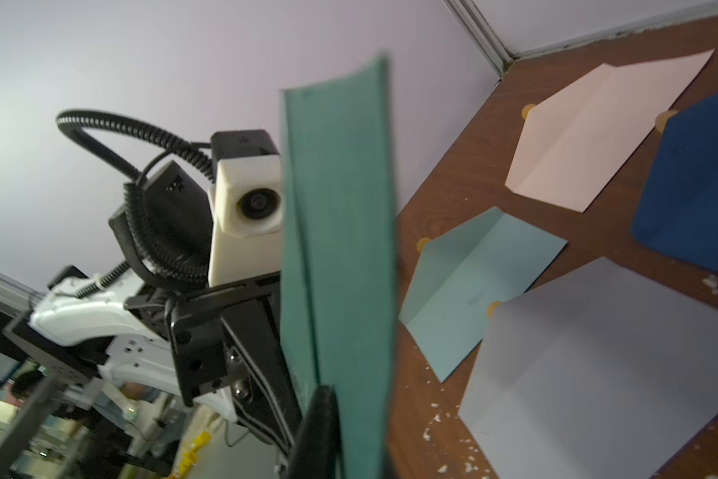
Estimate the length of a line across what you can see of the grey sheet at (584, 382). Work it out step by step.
Physical size ≈ 23.7 cm
Endpoints: (494, 468), (679, 293)
Apparent size = √((679 − 494)² + (468 − 293)²) = 255 px
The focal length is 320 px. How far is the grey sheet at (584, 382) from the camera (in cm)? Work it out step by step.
Distance from the camera = focal length × physical size ÷ apparent size = 320 × 23.7 ÷ 255 = 29.7 cm
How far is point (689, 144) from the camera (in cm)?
33.7
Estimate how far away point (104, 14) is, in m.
0.59
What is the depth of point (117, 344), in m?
0.42
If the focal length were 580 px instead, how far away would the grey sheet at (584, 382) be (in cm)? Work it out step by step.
Distance from the camera = focal length × physical size ÷ apparent size = 580 × 23.7 ÷ 255 = 53.9 cm
